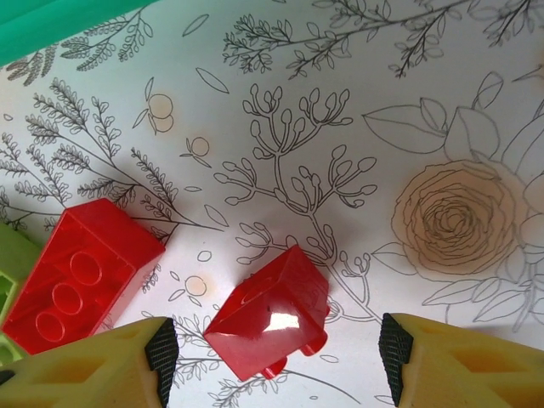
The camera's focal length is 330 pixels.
**Question:** In this wrist-cam shot, is the lime green lego at (19,254) on the left or the right side of the fingers?
**Answer:** Left

**Question:** Along the approach vector, what's the offset from the TCP to the lime green lego at (19,254)?
**Answer:** 1.6 in

**Question:** how far left-right is the red lego at (270,318) relative to the hand
**Answer:** 0.1 in left

